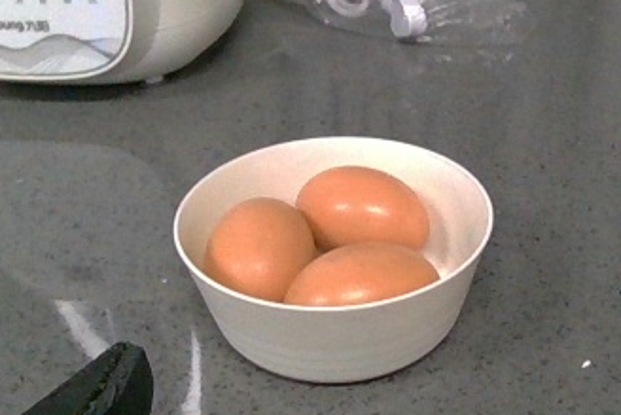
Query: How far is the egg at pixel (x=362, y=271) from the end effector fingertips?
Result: ~15.6 cm
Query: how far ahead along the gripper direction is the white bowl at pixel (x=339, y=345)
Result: ~11.4 cm
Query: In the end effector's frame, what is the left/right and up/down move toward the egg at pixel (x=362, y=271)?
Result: left: 1.5 cm, down: 8.1 cm
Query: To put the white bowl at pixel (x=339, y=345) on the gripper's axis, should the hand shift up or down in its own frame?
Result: down
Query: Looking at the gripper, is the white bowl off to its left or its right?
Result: left
